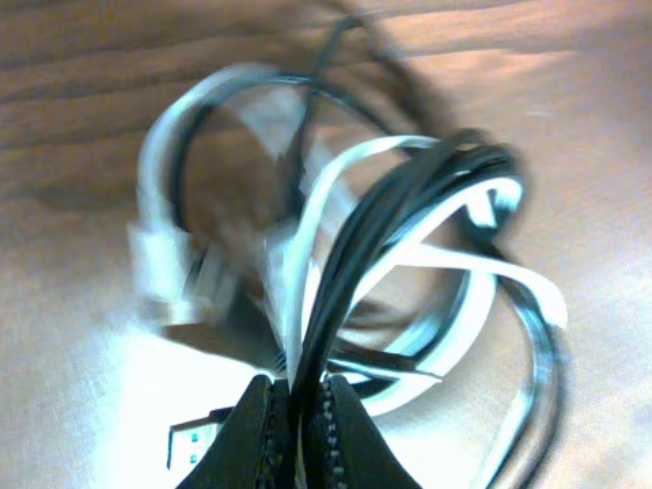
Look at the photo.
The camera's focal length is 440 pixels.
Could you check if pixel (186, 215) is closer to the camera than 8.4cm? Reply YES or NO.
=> NO
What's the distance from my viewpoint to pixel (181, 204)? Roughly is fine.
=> The range from the camera to pixel (181, 204) is 15cm.
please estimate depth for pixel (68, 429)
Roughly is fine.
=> From where the picture was taken, pixel (68, 429) is about 15cm away.
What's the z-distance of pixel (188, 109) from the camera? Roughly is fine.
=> Pixel (188, 109) is at a depth of 15cm.
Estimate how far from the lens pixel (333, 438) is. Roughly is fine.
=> From the viewpoint of this photo, pixel (333, 438) is 7cm away.
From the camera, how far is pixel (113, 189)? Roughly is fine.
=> Relative to the camera, pixel (113, 189) sits at a depth of 14cm.
